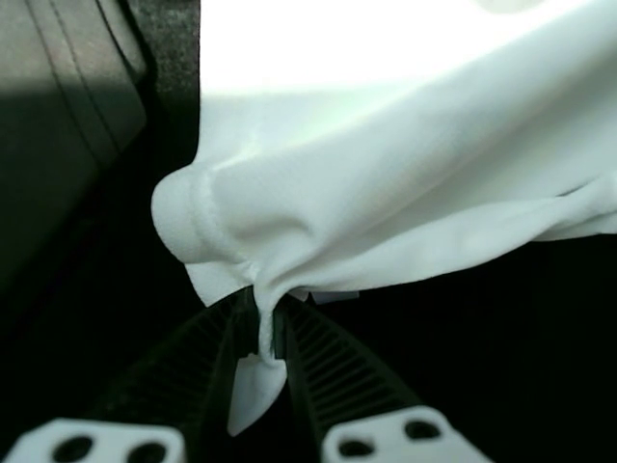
Tell me if the spot at (254, 313) is beyond 0.3 meters from the camera.
no
Tell me if the spot at (552, 372) is beyond 0.09 meters from the camera.
yes
Tell me if the spot at (21, 241) is beyond 0.2 meters from the camera.
no
Tell me if the spot at (325, 392) is beyond 0.05 meters from the camera.
yes
